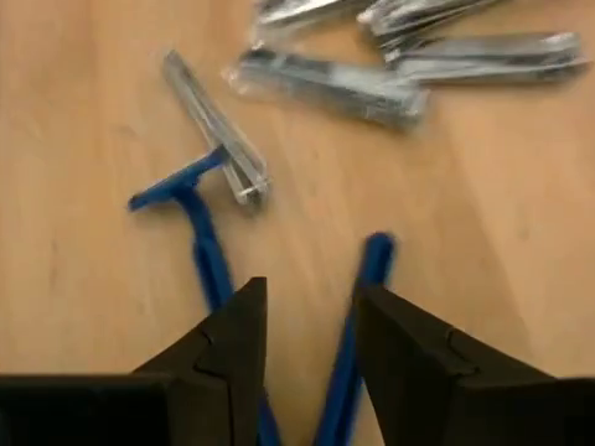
Can you tell how much farther the camera is from the spot at column 295, row 30 than from the spot at column 428, row 336? A rough figure will do. I'd say 4 inches.
From the spot at column 428, row 336, how far is the spot at column 44, row 337? A rough figure will do. About 5 inches, straight-line.
what depth is the spot at column 78, row 232 at
A rough figure will do. The camera is 6 inches from the spot at column 78, row 232.
For the spot at column 44, row 337 and the spot at column 487, row 52, which is farther from the camera? the spot at column 487, row 52
Camera-to-spot at column 557, row 336 range? A rough figure will do. It's roughly 6 inches from the lens.
distance from the spot at column 39, row 176 to the spot at column 487, row 52? A rough figure will do. Close to 8 inches.
the depth at the spot at column 39, row 176? A rough figure will do. Around 6 inches.
